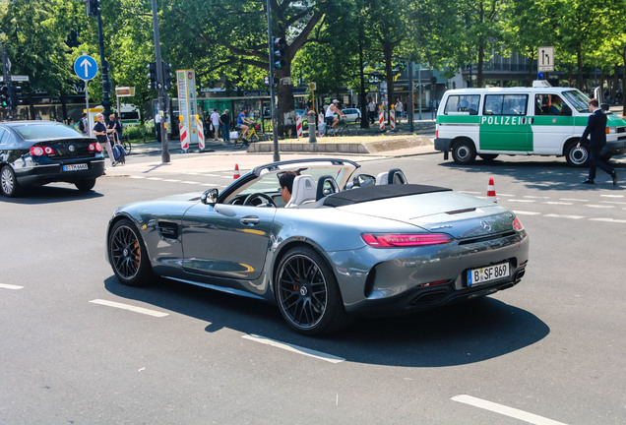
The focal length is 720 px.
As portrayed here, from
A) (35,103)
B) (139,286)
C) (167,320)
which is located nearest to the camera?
(167,320)

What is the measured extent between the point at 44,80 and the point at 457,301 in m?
56.5

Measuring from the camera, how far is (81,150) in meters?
15.2

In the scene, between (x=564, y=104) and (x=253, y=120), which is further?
(x=253, y=120)

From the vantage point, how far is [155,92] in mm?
47594

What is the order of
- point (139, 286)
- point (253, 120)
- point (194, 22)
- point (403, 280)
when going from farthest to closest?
point (253, 120), point (194, 22), point (139, 286), point (403, 280)

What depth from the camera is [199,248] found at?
20.7ft

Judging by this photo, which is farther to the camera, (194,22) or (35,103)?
(35,103)

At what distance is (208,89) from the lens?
188 ft

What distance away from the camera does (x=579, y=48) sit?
30906mm

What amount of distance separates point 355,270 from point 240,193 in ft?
5.78

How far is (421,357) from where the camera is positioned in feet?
15.9

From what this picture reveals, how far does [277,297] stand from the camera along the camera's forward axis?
5.60 metres

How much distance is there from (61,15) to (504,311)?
45.4m

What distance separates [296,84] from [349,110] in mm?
8319

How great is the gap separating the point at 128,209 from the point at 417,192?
2973 mm

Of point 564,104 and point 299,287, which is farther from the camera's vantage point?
point 564,104

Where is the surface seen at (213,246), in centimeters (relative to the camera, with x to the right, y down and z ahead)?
(-85, 29, 618)

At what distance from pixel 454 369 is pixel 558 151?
15.3 metres

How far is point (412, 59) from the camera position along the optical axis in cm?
4244

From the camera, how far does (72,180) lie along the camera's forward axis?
1520cm

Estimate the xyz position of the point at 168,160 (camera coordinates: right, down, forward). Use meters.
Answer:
(-4.74, -1.70, 23.75)

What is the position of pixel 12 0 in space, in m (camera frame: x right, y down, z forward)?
(-23.60, -16.64, 56.75)
